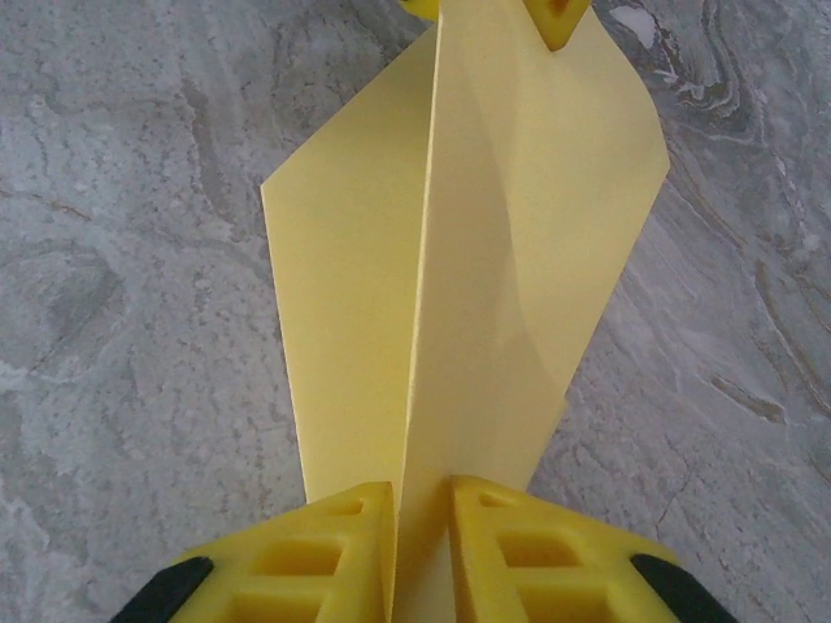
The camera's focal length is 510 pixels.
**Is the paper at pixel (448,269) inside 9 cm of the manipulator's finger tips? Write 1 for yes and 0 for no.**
1

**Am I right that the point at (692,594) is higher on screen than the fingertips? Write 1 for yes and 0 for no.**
0

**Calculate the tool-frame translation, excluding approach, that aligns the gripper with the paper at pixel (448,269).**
0.6 cm to the right; 3.4 cm up

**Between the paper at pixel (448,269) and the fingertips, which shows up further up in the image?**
the paper at pixel (448,269)

